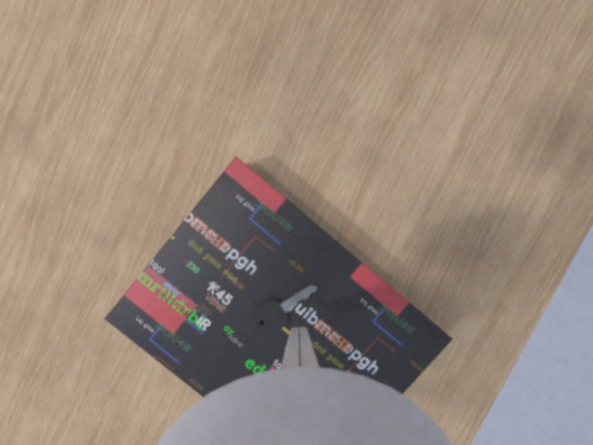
Is the box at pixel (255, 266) further left than the gripper is? True or false? Answer: True
how far till the fingertips are even with the box
Answer in centimeters. Just the number. Answer: 2.4
For a straight-on approach to the spot at pixel (309, 111), what lateral and vertical repositioning does the gripper need first in centimeters? Just the number. Count right and down as positive. Answer: [1.0, -15.7]
Is the key positioned less than 6 centimetres from the arm's fingertips? True or false? Answer: True
left or right of the gripper, the spot at pixel (364, 110)? Answer: right
Forward gap along the approach axis between gripper tips and the spot at pixel (364, 110) in centimeters? Just the number. Answer: 5.2
How much space is there between your fingertips and the spot at pixel (72, 21) in centimeters? Just the number. Answer: 29.8
would 10 centimetres of forward travel leave the gripper short of the spot at pixel (309, 111)
True or false? Answer: False
